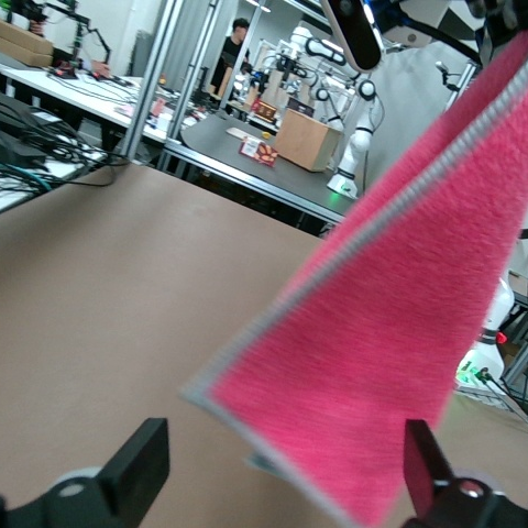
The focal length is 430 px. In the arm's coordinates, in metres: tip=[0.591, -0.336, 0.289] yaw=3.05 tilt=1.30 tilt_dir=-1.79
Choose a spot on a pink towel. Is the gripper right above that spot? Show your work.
Pink towel: at (356, 351)
Where the gripper would land: (287, 429)
Error right in the picture: about 0.012 m
Error up in the picture: about 0.009 m
Picture right, in the arm's axes = (cos(yaw), sin(yaw)) = (cos(3.05), sin(3.05)) = (-0.996, 0.091)
Picture up, in the arm's axes = (-sin(yaw), cos(yaw)) = (-0.091, -0.996)
Move = error right * picture right + error up * picture up = 0.012 * (-0.996, 0.091) + 0.009 * (-0.091, -0.996) = (-0.013, -0.008) m
New position = tip + move = (0.591, -0.336) + (-0.013, -0.008) = (0.578, -0.344) m
Length of the move = sqrt((-0.013)^2 + (-0.008)^2) = 0.015 m
Lined up (within 0.02 m)? 0.015 < 0.02, so yes
